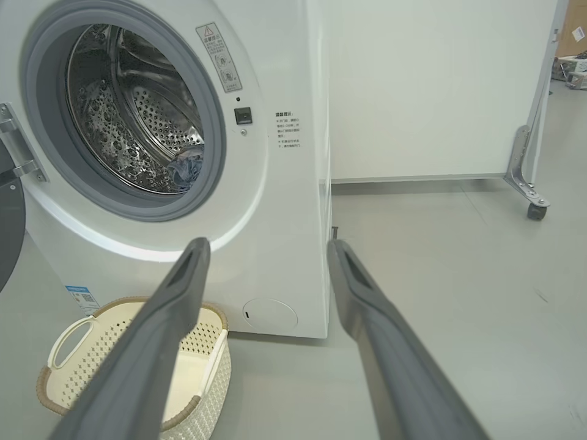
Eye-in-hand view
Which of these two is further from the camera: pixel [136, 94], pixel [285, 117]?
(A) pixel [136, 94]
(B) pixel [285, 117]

A

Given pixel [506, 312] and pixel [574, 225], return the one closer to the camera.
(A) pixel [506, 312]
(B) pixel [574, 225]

A

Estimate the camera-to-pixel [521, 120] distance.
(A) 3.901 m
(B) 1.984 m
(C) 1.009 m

C

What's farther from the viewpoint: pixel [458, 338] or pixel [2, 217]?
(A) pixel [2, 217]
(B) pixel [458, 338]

B

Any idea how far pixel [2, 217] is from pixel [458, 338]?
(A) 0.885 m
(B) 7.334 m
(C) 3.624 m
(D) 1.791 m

A

